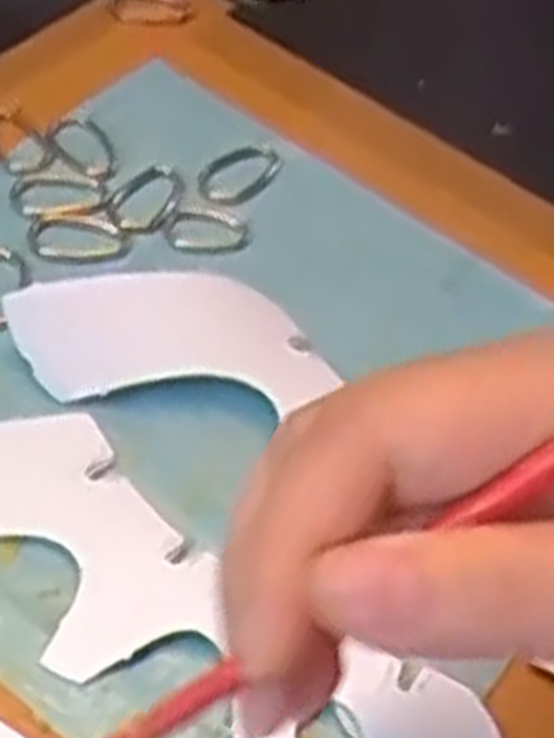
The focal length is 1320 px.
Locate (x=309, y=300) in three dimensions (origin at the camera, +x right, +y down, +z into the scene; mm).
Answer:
(11, -23, 458)

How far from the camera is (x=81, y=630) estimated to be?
0.34m

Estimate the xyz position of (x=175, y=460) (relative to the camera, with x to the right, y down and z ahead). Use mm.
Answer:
(-30, 27, 388)

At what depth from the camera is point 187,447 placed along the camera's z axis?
1.280 ft

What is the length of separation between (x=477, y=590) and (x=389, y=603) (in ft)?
0.04

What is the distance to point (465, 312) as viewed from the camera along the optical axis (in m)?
0.45

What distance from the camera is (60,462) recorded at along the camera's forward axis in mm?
375

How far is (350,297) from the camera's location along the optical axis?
456mm

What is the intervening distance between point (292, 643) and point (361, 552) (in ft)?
0.06

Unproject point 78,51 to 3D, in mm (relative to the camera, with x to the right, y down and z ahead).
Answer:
(-76, -121, 507)

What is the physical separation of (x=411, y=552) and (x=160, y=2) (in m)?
0.37

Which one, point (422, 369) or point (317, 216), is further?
point (317, 216)

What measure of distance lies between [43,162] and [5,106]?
0.103ft

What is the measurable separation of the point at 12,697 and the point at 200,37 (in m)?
0.29

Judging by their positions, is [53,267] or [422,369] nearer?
[422,369]

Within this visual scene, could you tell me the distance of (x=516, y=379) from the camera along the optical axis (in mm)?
219

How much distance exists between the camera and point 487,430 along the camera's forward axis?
21.7 centimetres

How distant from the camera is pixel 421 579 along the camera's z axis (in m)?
0.21

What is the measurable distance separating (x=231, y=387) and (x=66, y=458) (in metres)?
0.06

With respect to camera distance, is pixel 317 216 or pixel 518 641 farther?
pixel 317 216

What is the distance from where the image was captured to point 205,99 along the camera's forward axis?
503 mm
